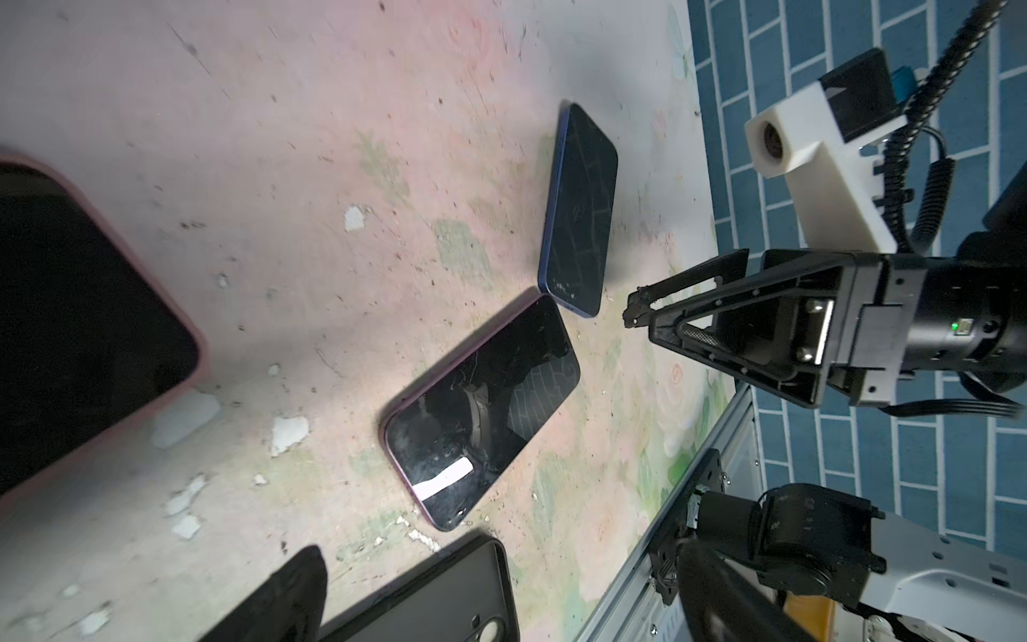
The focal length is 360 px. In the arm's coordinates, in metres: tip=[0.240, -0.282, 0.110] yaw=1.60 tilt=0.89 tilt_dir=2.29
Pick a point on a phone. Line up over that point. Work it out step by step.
Phone: at (461, 426)
Going straight down, the gripper lands at: (344, 479)
Error right in the image ≈ 0.062 m
Error up in the image ≈ 0.017 m
Image right, in the arm's axes = (cos(yaw), sin(yaw)) = (cos(1.60), sin(1.60)) = (-0.029, 1.000)
Image up, in the arm's axes = (-sin(yaw), cos(yaw)) = (-1.000, -0.029)
Move = error right × image right + error up × image up = 0.062 × (-0.029, 1.000) + 0.017 × (-1.000, -0.029) = (-0.019, 0.062) m
New position = tip + move = (0.240, -0.282) + (-0.019, 0.062) = (0.221, -0.220) m
Distance to move = √((-0.019)² + 0.062²) = 0.065 m
Lined up already (within 0.02 m)? 0.065 ≥ 0.02, so no
